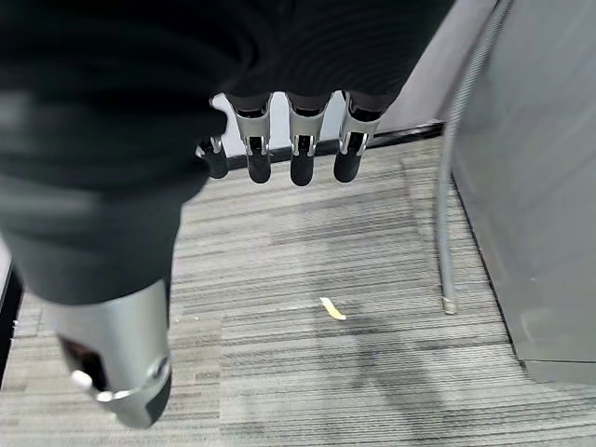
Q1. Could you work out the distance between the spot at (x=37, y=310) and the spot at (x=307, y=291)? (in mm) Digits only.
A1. 652

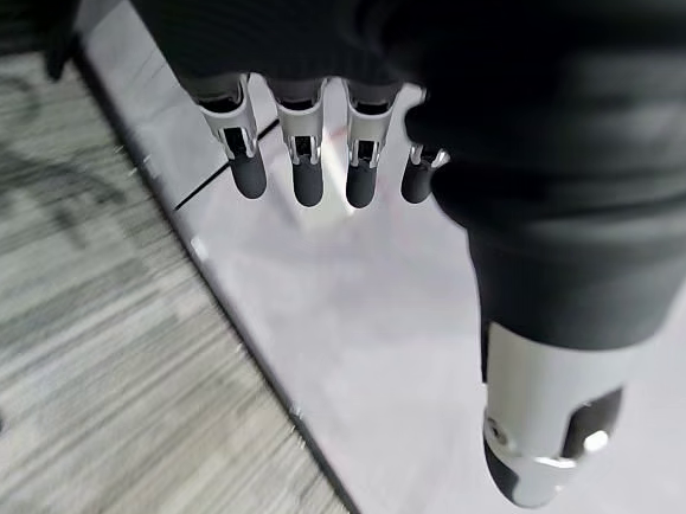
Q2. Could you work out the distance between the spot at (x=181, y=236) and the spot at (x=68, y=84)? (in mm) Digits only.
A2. 265

